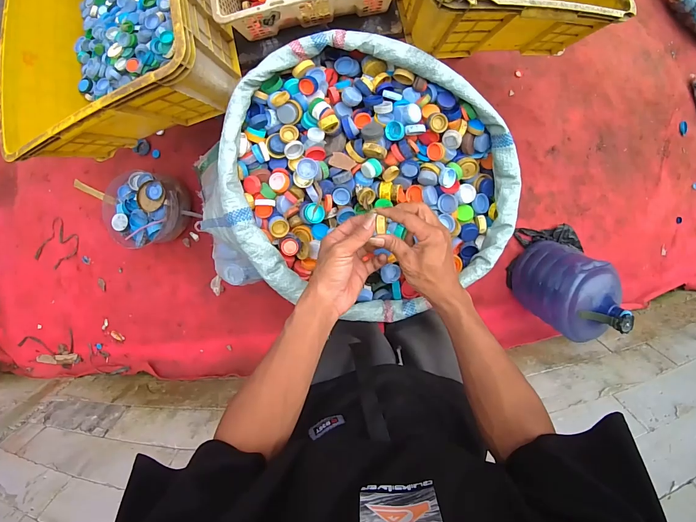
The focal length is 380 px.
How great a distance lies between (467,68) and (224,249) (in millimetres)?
989

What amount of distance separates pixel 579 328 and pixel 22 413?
77.83 inches

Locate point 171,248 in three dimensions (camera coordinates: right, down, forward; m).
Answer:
(-0.646, -0.043, 1.273)

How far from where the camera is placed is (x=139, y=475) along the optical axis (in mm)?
291

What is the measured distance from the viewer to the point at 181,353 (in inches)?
53.15

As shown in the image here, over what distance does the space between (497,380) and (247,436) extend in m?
0.278

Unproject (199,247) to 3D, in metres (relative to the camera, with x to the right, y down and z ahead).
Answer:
(-0.540, -0.047, 1.299)

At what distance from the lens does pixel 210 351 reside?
136.0 cm

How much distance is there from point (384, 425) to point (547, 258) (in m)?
0.896

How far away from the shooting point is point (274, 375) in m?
0.394

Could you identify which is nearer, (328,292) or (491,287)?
(328,292)

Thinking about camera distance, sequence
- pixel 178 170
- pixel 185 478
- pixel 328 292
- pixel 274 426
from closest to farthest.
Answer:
pixel 185 478 → pixel 274 426 → pixel 328 292 → pixel 178 170

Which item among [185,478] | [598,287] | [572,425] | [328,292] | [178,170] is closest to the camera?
[185,478]

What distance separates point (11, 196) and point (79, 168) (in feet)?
1.345

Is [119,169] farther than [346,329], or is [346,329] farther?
[119,169]

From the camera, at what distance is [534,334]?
1194 millimetres

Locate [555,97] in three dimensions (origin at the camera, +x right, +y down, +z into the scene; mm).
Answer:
(766, -590, 1130)

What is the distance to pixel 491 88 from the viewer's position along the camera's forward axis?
1145 mm

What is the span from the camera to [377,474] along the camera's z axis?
314 millimetres

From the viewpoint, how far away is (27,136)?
49.2 cm

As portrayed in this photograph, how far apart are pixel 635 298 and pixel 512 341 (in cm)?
68.7

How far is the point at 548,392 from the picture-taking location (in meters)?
0.888

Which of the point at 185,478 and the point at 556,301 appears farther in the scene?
the point at 556,301
